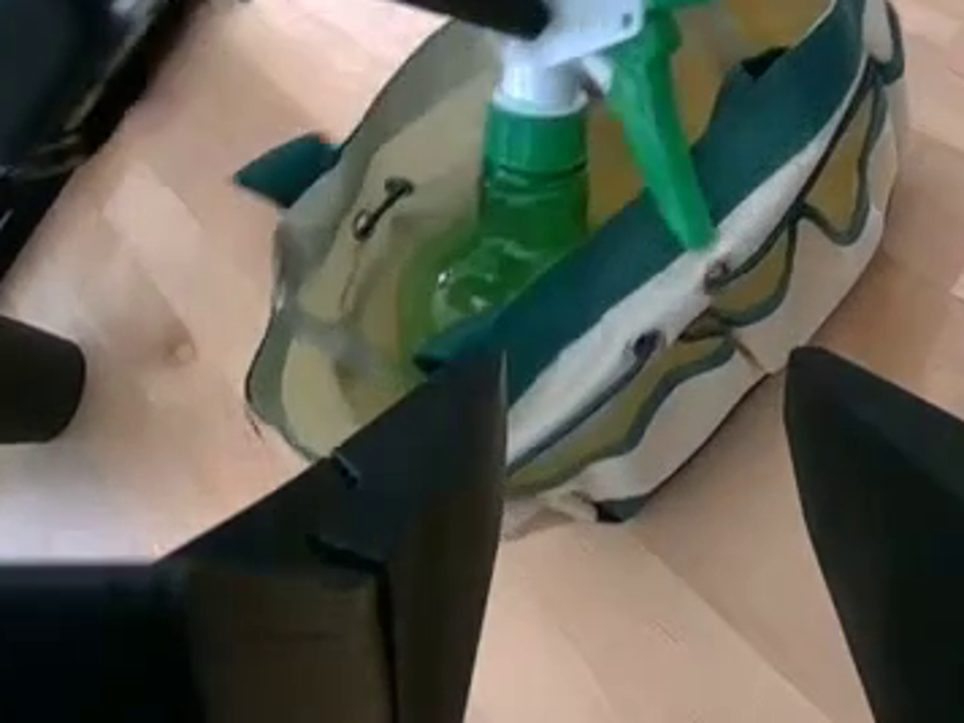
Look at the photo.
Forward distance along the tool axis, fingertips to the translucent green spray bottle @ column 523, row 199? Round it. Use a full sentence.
The gripper's remaining advance to be level with the translucent green spray bottle @ column 523, row 199 is 12 cm.
